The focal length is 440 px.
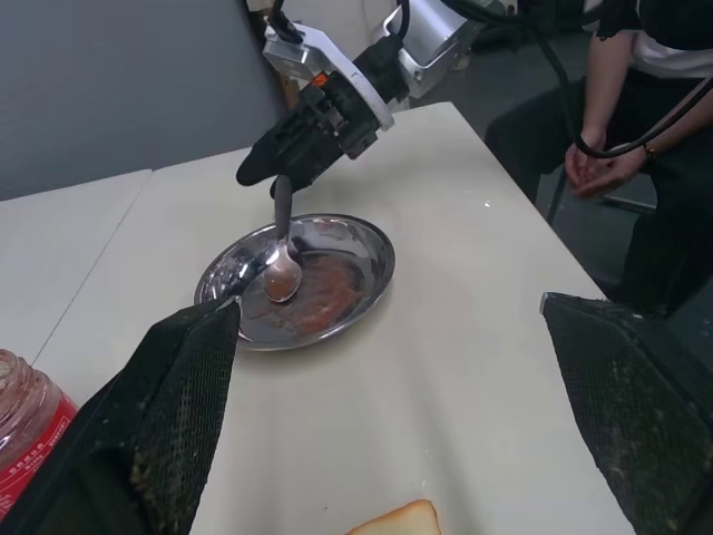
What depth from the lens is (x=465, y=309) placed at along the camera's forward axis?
0.273 metres

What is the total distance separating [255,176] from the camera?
34.3 centimetres

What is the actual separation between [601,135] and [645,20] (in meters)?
0.713

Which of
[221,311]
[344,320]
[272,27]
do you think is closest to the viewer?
[221,311]

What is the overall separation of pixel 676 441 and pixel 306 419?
19.5 cm

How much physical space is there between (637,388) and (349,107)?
289 mm

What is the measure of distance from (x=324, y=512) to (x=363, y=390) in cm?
6.5

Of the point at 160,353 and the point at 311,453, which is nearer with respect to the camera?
the point at 160,353

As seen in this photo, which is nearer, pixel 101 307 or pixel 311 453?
pixel 311 453

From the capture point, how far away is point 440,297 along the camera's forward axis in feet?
0.936

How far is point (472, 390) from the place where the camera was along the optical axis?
0.227 metres

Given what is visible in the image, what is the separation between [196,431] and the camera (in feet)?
0.240

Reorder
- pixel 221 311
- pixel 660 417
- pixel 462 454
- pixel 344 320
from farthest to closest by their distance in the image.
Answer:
pixel 344 320, pixel 462 454, pixel 221 311, pixel 660 417

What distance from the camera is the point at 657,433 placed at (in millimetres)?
64

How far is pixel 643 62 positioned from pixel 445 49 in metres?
0.816

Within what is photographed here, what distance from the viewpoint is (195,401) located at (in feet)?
0.240

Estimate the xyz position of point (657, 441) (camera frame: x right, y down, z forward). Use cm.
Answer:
(4.4, 2.5, 6.4)

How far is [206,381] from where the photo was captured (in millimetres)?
79

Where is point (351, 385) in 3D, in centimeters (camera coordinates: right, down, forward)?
(-0.3, 6.2, 24.6)

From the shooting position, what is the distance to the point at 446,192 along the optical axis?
38.1 cm

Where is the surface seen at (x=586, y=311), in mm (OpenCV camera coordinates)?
(44, 7, 84)

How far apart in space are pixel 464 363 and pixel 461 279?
7.0 centimetres

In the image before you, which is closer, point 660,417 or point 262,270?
point 660,417
